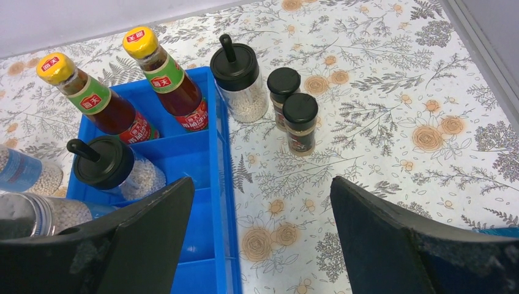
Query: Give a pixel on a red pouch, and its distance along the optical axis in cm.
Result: No red pouch visible.
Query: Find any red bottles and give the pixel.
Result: (174, 82)
